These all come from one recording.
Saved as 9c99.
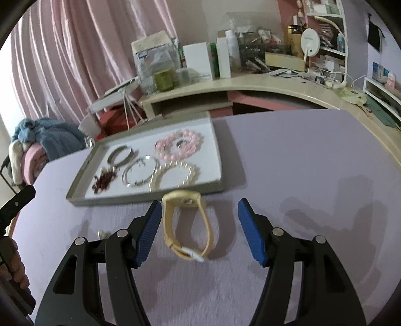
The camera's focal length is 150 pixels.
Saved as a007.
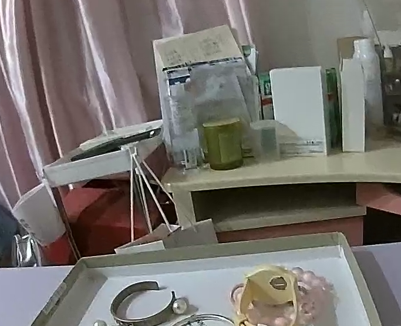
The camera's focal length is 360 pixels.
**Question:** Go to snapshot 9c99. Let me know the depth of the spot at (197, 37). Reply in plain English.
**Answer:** The camera depth at the spot at (197, 37) is 28.4 inches.

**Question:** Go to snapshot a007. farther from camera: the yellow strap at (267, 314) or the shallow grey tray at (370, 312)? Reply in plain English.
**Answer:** In terms of distance to the camera, between the yellow strap at (267, 314) and the shallow grey tray at (370, 312) the larger belongs to the yellow strap.

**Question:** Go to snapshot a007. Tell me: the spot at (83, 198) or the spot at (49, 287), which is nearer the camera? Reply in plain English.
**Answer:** Of the two, the spot at (83, 198) and the spot at (49, 287), the one nearest the camera is the spot at (49, 287).

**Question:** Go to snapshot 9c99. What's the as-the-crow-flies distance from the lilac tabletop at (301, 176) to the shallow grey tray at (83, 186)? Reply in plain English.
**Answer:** The actual distance between the lilac tabletop at (301, 176) and the shallow grey tray at (83, 186) is close to 15.8 inches.

